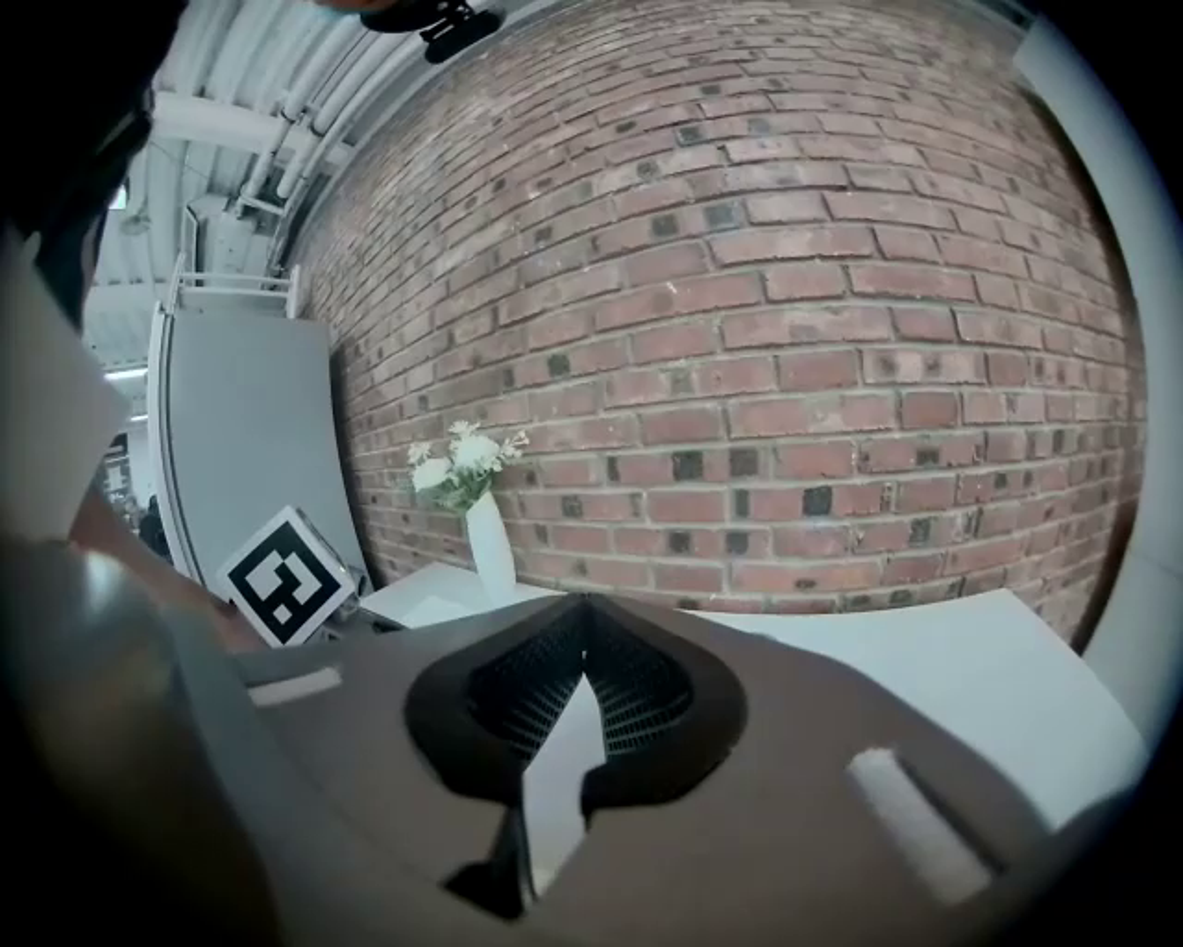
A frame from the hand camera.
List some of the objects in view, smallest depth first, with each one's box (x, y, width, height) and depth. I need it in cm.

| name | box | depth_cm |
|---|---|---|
| white flower bouquet | [409, 422, 120, 90] | 41.1 |
| white vase | [466, 492, 50, 115] | 48.7 |

